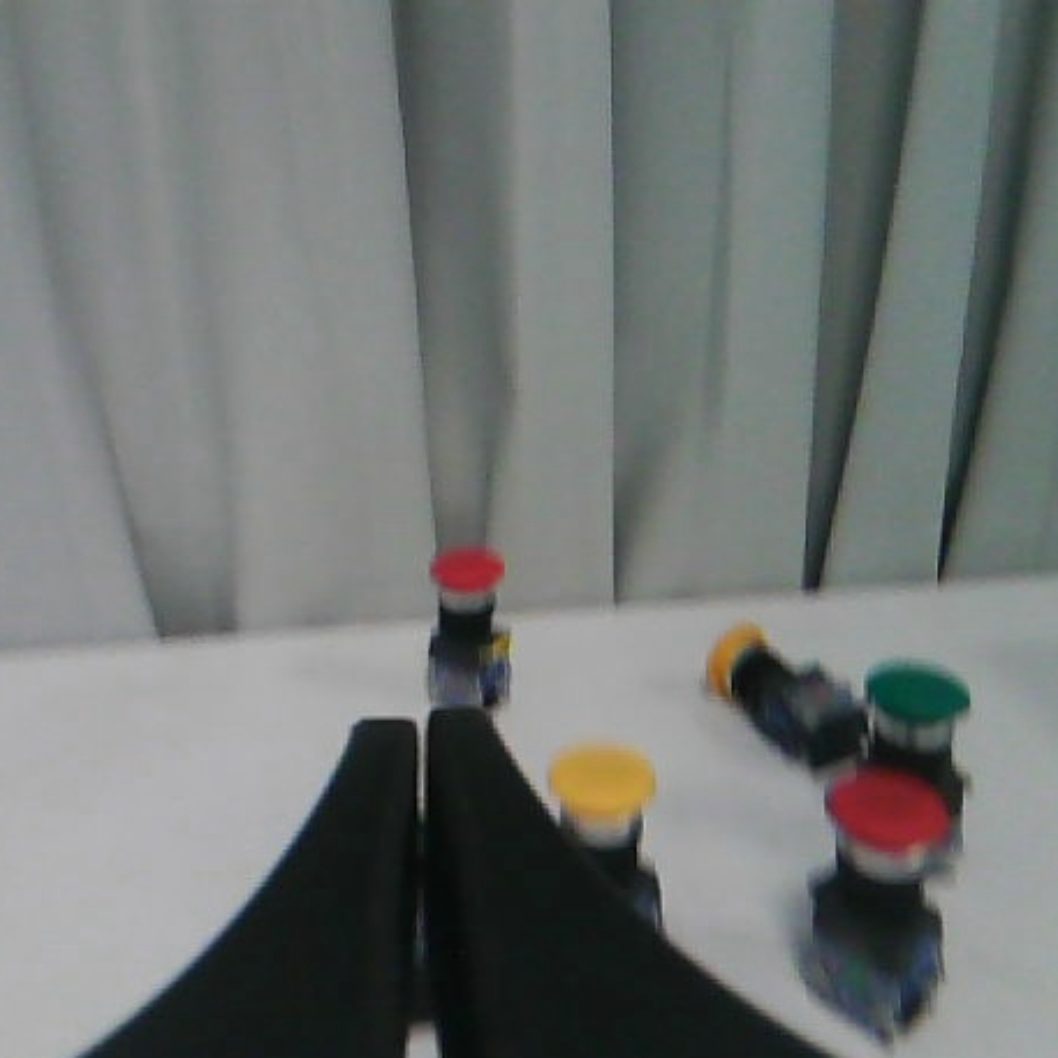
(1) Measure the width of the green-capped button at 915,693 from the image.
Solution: About 36mm
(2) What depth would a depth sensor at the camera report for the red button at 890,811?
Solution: About 367mm
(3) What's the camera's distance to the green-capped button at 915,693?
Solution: About 434mm
